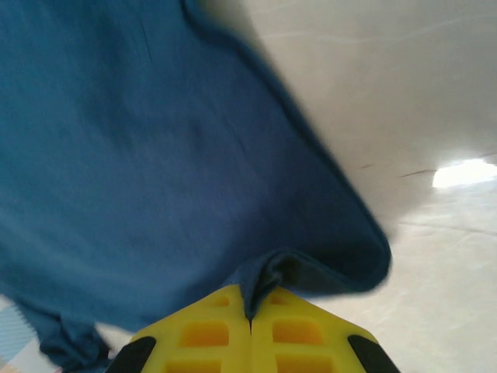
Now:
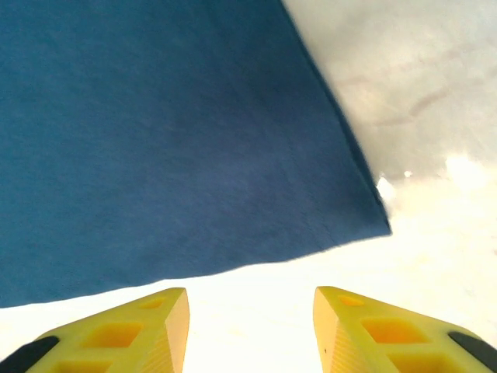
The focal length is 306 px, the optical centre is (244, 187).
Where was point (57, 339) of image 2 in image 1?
on the gripper
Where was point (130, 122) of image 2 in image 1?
[322, 165]
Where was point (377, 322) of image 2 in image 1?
on the gripper
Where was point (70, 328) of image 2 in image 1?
on the gripper
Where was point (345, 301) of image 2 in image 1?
on the gripper
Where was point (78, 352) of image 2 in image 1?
on the gripper
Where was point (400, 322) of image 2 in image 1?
on the gripper
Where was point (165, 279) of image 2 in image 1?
hidden
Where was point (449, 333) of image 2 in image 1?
on the gripper
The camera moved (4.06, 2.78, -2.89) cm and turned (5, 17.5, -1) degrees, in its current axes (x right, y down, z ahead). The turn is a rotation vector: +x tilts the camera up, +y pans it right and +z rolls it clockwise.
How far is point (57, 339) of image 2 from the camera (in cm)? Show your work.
In image 1: it moves with the camera, so can't triangulate
Estimated depth ≈ 6.2 cm
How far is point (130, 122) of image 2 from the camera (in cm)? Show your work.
In image 1: (322, 165)
Lens distortion: small
Corrected for the turn = (322, 165) rotated by (-5, -17.5, 1) degrees = (227, 193)
Parallax in x = 227 − 130 = 97 px
Pixels from centre = 227 − 244 = -17 px
Depth = (focal length × move right − pixels from centre × move ahead) / parallax = (306 × 4.06 − (-17) × (-2.89)) / 97 = (1242.36 − 49.13) / 97 = 1193.23 / 97 = 12.3 cm
